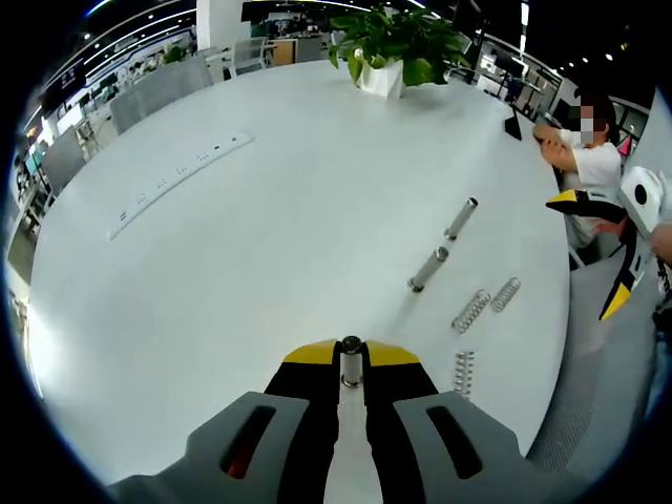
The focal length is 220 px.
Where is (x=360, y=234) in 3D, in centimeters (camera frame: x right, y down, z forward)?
(1.7, -1.1, 22.7)

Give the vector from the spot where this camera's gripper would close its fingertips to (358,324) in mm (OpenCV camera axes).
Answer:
(8, 6, 59)

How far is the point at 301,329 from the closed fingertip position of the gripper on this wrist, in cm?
6.5

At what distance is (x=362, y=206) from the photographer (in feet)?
0.823

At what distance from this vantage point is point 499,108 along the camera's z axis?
825 mm

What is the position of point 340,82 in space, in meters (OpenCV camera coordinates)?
(-0.012, -0.526, 0.576)

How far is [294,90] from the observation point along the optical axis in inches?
19.61

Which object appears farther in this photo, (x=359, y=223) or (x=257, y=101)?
(x=257, y=101)

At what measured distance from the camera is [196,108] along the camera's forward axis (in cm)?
44.3

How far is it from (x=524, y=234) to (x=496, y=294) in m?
0.144

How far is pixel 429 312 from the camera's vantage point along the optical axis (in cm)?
18.5

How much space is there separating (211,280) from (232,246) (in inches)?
1.66

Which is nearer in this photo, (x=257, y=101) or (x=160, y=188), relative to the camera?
(x=160, y=188)

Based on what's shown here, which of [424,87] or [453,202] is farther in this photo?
[424,87]

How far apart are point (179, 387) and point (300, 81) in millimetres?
791

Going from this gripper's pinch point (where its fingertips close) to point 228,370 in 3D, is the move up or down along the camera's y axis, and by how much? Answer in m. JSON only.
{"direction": "down", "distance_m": 0.041}

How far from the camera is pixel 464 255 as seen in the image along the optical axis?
8.84 inches

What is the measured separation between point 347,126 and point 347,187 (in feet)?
0.590

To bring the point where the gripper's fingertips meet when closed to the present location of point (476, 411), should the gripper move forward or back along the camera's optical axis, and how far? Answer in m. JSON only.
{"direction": "back", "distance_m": 0.069}

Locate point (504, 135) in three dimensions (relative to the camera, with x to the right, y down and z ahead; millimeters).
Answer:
(520, -357, 518)

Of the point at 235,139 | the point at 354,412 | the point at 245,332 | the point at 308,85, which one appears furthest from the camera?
the point at 308,85

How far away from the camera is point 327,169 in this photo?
0.285m

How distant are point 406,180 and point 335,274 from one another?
0.174 meters

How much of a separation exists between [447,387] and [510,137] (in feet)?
2.577

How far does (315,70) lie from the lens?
68.5cm

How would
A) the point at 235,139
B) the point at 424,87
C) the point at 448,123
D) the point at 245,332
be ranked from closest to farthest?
the point at 245,332 < the point at 235,139 < the point at 448,123 < the point at 424,87

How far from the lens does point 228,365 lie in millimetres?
142
